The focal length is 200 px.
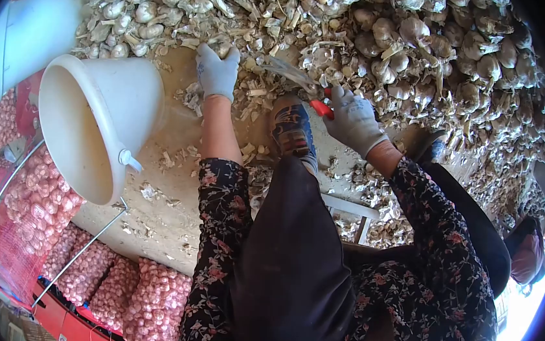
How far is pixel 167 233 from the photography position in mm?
811

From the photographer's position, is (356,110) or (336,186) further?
(336,186)

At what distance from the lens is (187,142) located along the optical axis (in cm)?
51.2

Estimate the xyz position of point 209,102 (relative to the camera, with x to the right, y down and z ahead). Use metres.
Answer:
(-0.107, -0.116, 0.316)

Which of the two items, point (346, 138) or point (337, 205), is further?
point (337, 205)

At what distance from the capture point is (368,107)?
12.92 inches

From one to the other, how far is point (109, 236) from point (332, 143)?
4.921ft

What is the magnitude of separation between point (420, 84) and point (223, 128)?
0.427 meters

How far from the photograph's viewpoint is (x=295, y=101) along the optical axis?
1.349ft

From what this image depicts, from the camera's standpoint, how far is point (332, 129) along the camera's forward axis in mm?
346

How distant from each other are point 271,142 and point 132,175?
21.55 inches

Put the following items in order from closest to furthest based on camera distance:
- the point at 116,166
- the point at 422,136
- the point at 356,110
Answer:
the point at 116,166 → the point at 356,110 → the point at 422,136

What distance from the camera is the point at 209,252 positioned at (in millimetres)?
227

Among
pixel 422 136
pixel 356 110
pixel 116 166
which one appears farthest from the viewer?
pixel 422 136

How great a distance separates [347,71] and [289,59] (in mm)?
127

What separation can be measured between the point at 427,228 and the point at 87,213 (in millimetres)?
1594

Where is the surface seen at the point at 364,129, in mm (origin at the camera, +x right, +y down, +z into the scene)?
(154, -69, 305)

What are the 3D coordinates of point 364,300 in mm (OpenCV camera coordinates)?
(109, 147, 176)

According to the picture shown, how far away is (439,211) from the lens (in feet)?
0.726

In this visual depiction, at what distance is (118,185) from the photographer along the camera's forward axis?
278 mm

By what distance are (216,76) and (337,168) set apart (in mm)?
380

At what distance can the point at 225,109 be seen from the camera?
1.047 ft

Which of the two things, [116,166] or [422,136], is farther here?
[422,136]
